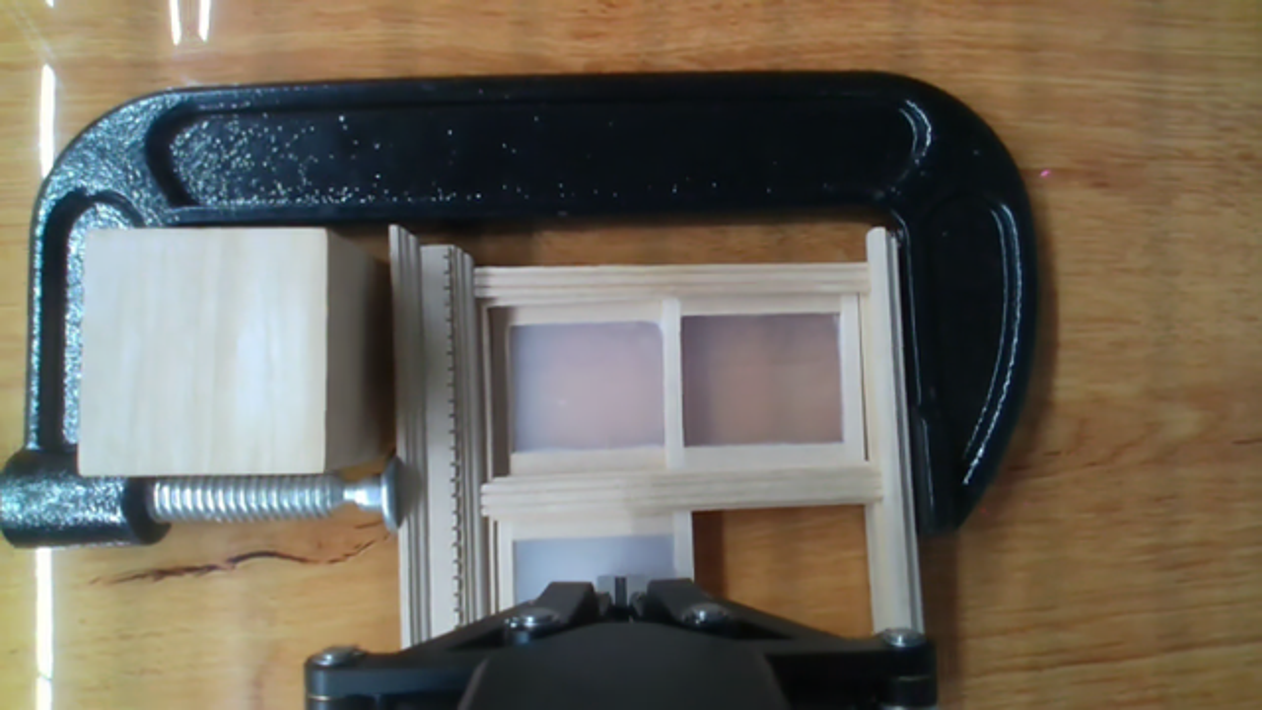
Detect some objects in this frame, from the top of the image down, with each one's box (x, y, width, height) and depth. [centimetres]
- black C-clamp: [0, 73, 1037, 473], 27.0 cm
- wooden block: [79, 229, 311, 246], 22.1 cm

